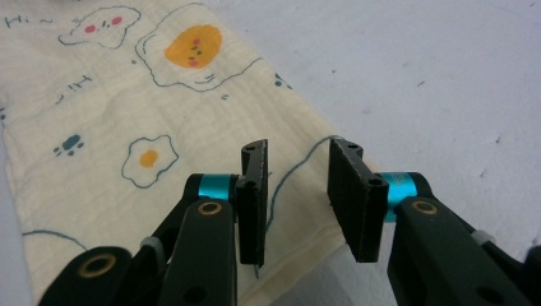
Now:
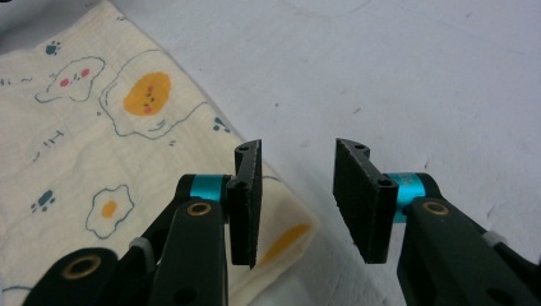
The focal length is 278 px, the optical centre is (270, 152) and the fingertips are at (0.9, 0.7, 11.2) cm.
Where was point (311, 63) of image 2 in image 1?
[369, 34]
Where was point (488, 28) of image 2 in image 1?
out of view
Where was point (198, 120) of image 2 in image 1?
[256, 75]
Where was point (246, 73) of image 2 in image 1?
[300, 38]
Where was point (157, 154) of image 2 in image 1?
[206, 107]
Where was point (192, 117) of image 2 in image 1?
[248, 72]
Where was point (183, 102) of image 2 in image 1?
[237, 56]
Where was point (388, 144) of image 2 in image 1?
[456, 118]
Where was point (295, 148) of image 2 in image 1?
[356, 114]
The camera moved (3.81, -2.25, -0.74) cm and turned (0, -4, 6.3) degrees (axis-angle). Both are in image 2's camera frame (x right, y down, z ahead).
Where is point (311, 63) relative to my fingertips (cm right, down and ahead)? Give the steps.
Match in image 1: (369, 34)
Lens distortion: small
With the camera's turn undone = (369, 34) rotated by (0, 4, -6.3) degrees = (377, 19)
Parallax in x = 377 − 311 = 66 px
Pixels from centre = 377 − 270 = 107 px
Depth = (focal length × move right − pixels from centre × move ahead) / parallax = (278 × 3.81 − 107 × (-0.74)) / 66 = (1059.18 − (-79.18)) / 66 = 1138.36 / 66 = 17.2 cm
Right of the camera = (x − centre x) × depth / focal length = (311 − 270) × 17.2 / 278 = 2.5 cm
Down from the camera = (y − centre y) × depth / focal length = (63 − 152) × 17.2 / 278 = -5.5 cm
Offset = (right, down, depth) − fingertips = (2.5, -5.5, 17.2) − (0.9, 0.7, 11.2) = (1.6, -6.2, 6.0) cm
If I closed now, would that point be between the fingertips? no
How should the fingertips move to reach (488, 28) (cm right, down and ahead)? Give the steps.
Match in image 1: out of view, so can't triangulate
Depth by eye ≈ 14.7 cm
Right of the camera = (x − centre x) × depth / focal length = (488 − 270) × 14.7 / 278 = 11.5 cm
Down from the camera = (y − centre y) × depth / focal length = (28 − 152) × 14.7 / 278 = -6.6 cm
Offset = (right, down, depth) − fingertips = (11.5, -6.6, 14.7) − (0.9, 0.7, 11.2) = (10.6, -7.3, 3.5) cm
If I closed now, would that point be between the fingertips? no
